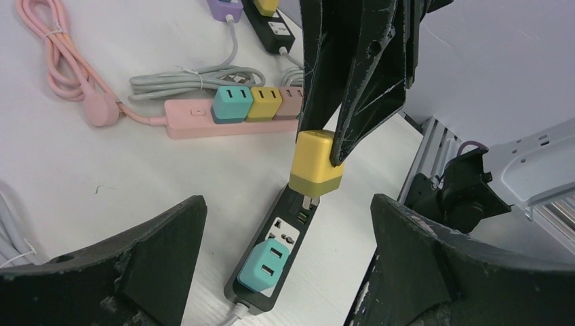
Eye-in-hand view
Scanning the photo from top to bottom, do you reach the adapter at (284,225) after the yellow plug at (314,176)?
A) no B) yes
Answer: B
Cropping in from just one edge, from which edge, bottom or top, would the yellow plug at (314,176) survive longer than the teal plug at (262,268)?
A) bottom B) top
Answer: A
